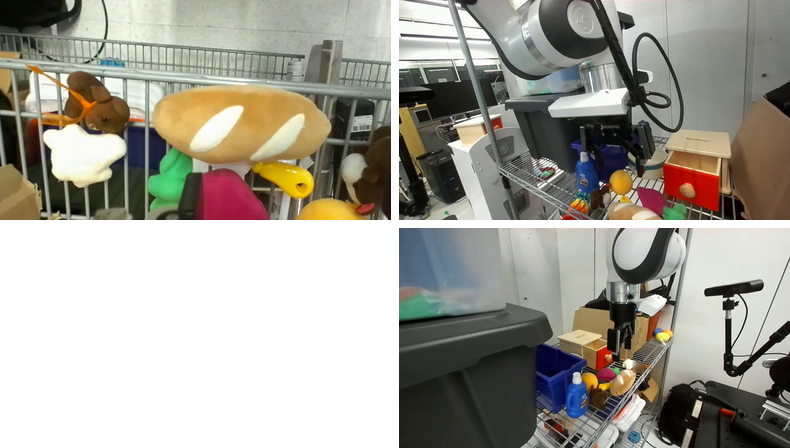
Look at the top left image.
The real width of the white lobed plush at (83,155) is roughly 0.06m.
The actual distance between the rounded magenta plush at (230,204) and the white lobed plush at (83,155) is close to 0.13m.
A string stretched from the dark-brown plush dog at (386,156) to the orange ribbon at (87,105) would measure 0.24m.
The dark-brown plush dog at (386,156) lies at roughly 0.26m from the camera.
